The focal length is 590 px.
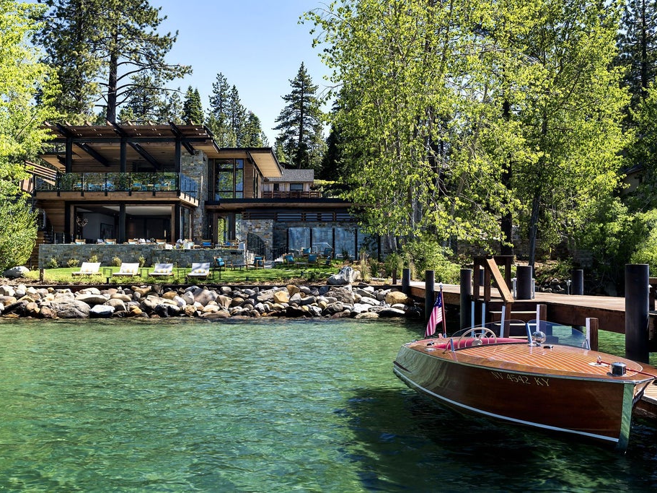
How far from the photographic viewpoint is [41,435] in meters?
7.90

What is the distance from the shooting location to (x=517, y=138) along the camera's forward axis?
79.8 ft

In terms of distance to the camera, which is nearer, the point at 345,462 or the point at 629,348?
the point at 345,462

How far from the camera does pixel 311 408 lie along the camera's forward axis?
937cm

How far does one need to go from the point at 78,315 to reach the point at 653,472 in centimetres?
1882

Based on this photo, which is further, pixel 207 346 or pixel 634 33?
pixel 634 33

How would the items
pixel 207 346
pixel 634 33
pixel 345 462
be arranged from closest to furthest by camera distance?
pixel 345 462 < pixel 207 346 < pixel 634 33

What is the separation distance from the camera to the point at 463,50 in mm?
24550

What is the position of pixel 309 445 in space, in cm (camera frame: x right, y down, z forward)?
(-25, 257, 765)

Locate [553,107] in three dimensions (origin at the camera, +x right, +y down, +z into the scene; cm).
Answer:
(1080, -665, 2858)

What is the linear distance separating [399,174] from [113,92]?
29548 millimetres

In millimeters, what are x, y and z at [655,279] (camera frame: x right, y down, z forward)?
(6237, 634, 11394)

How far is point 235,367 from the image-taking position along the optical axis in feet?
40.5

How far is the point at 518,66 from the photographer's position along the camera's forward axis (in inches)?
1086

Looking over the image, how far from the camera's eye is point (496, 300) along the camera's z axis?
13.4 m

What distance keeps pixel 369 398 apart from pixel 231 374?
3.15 meters

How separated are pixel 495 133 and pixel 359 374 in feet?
51.6

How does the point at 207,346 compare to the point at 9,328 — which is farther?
the point at 9,328

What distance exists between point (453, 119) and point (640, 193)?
13147 millimetres

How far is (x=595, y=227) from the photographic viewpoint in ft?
89.6

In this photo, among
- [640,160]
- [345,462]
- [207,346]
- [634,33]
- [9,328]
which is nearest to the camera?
[345,462]

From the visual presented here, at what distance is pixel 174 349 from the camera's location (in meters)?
14.5

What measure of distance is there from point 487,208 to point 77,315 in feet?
69.7
